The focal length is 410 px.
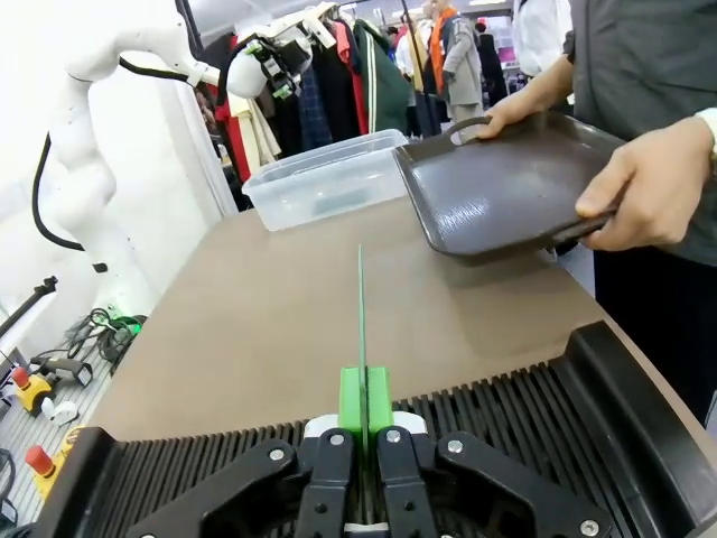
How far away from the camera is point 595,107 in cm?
42.3

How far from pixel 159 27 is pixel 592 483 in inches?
39.33

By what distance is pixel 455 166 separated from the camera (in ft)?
1.738

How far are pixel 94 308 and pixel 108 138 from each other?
4.114 feet

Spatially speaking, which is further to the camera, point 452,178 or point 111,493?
point 452,178

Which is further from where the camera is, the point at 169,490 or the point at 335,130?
the point at 335,130

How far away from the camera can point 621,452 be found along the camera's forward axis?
20.3cm

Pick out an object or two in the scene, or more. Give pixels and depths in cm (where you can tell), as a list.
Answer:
- tray (493,185): 44.3 cm
- PCB (361,319)

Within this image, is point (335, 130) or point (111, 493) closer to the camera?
point (111, 493)

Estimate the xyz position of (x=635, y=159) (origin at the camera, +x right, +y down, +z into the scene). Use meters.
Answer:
(0.200, -0.086, 0.237)

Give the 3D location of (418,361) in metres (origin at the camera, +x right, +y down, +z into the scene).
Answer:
(0.053, 0.075, 0.359)

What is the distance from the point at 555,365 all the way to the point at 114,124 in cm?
208.3

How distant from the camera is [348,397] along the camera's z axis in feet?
0.464

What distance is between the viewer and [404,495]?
0.296ft

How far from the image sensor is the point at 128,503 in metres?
0.258

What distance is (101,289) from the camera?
0.858 metres

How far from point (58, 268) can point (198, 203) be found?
1.024m

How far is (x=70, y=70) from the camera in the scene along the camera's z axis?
631mm
